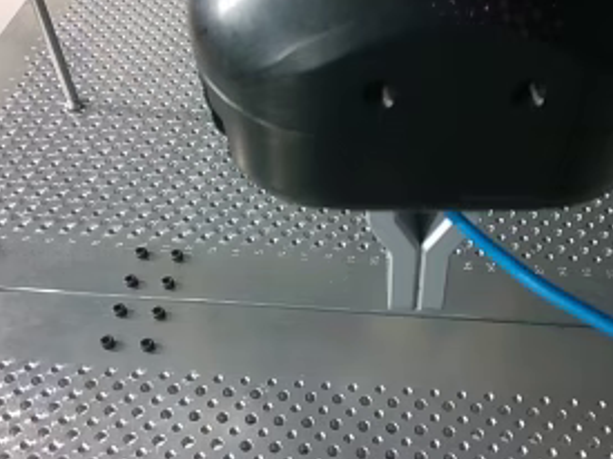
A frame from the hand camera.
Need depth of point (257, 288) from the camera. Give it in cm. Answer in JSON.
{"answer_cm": 55.9}

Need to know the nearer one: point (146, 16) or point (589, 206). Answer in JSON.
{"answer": "point (589, 206)"}

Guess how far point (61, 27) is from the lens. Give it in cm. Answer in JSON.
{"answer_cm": 84.1}

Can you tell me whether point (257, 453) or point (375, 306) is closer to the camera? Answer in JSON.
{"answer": "point (257, 453)"}

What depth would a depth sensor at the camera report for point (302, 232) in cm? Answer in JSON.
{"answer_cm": 59.9}

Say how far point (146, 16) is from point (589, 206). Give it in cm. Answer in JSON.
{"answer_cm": 56.5}

